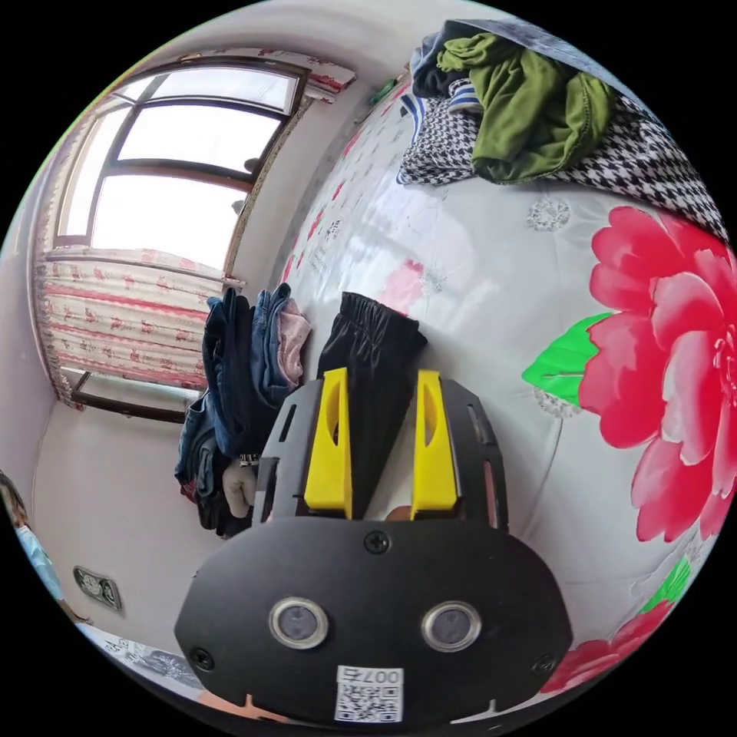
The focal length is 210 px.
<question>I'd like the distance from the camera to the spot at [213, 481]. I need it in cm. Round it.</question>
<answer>The spot at [213, 481] sits about 51 centimeters away.</answer>
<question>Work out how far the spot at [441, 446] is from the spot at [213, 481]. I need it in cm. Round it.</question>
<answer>Around 73 centimeters.</answer>
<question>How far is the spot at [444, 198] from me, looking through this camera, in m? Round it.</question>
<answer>I'd estimate 0.17 meters.</answer>
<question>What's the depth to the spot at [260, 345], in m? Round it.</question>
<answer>0.39 meters or so.</answer>
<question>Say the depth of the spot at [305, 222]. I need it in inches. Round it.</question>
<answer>Depth: 36 inches.</answer>
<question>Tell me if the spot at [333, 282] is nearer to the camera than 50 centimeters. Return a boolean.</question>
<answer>true</answer>
